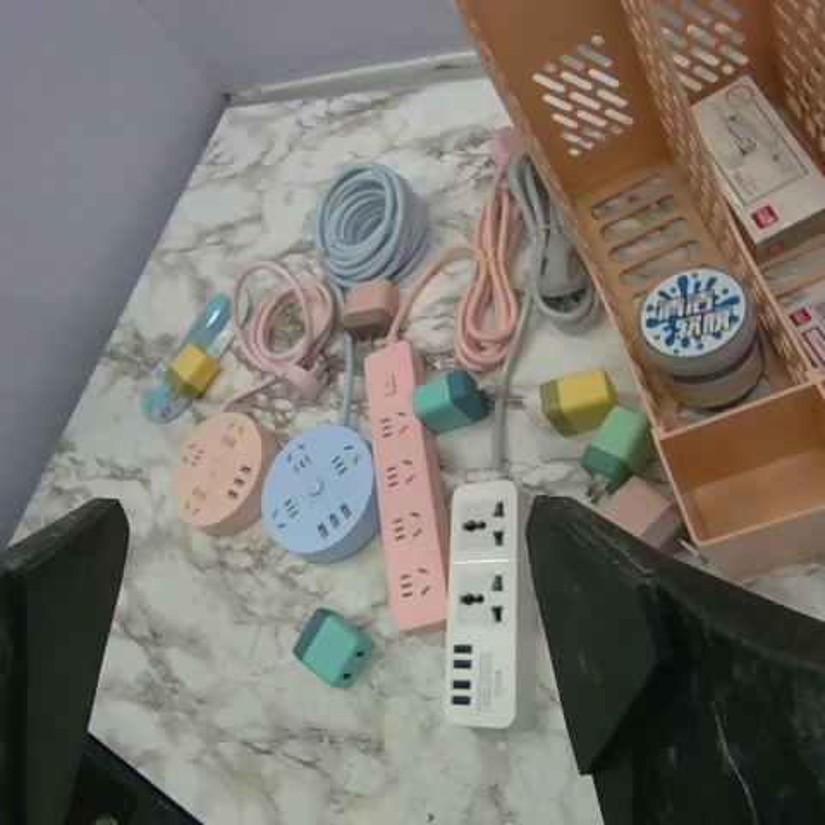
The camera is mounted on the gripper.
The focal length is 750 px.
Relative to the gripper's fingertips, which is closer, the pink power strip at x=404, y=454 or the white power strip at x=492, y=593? The white power strip.
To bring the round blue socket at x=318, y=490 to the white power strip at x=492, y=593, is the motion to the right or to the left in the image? Right.
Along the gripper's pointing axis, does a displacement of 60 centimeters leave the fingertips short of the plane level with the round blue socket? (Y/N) N.
